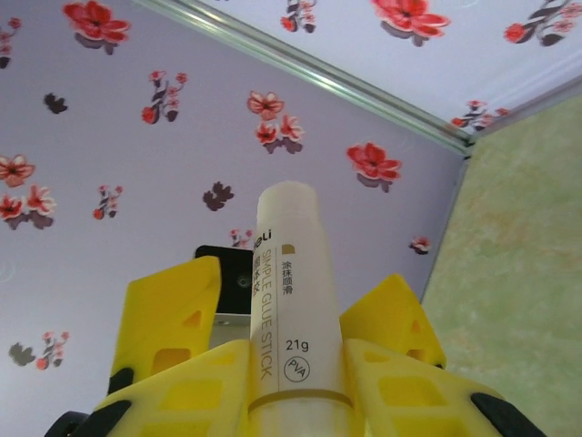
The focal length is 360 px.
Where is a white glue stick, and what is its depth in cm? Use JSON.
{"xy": [300, 400], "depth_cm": 7.2}
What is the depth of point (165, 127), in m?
0.653
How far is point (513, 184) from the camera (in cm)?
50.3
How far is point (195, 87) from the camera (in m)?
0.667
